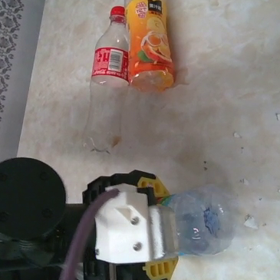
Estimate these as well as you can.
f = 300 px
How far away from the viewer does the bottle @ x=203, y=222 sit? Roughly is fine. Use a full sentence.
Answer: From the viewpoint of this photo, the bottle @ x=203, y=222 is 12 in away.
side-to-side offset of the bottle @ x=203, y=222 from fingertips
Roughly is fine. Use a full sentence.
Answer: The left-right offset of the bottle @ x=203, y=222 with respect to the end effector is 3 in to the right.
